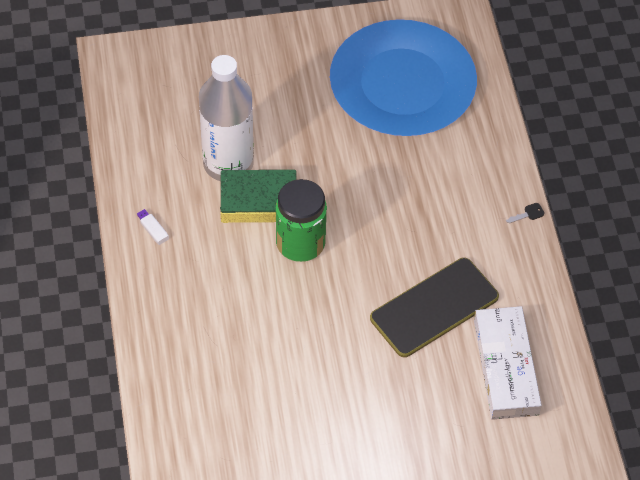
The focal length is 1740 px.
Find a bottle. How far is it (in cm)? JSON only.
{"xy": [226, 119], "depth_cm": 210.0}
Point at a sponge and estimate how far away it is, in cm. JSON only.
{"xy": [251, 194], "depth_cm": 216.7}
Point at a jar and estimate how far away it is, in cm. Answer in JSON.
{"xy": [301, 220], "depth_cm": 207.0}
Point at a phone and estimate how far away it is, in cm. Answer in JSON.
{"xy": [433, 307], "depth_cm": 210.8}
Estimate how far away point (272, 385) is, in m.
2.06
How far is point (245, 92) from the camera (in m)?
2.10
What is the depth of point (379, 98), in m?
2.28
